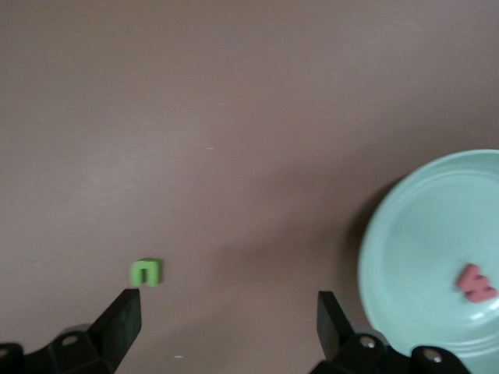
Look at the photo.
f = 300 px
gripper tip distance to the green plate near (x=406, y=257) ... 179 mm
